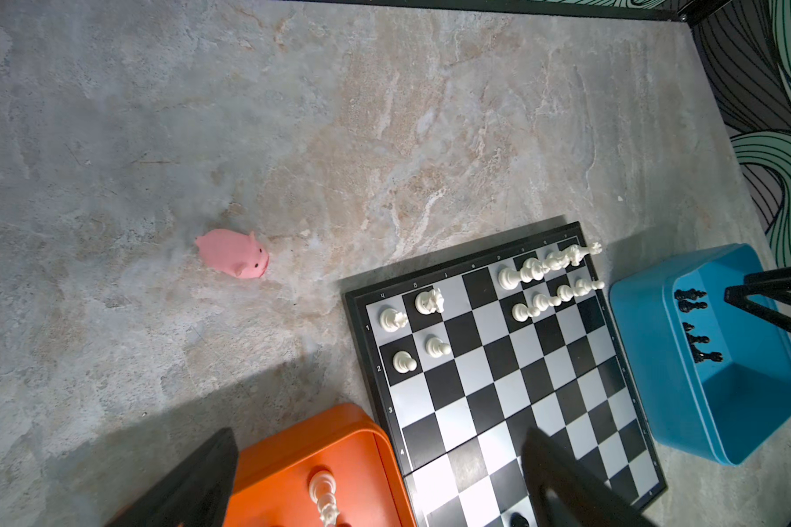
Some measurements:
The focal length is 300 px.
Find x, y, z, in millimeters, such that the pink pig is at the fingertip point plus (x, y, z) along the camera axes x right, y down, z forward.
(-102, -62, 117)
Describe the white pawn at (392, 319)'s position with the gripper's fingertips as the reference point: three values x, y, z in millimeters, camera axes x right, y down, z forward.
(11, -15, 141)
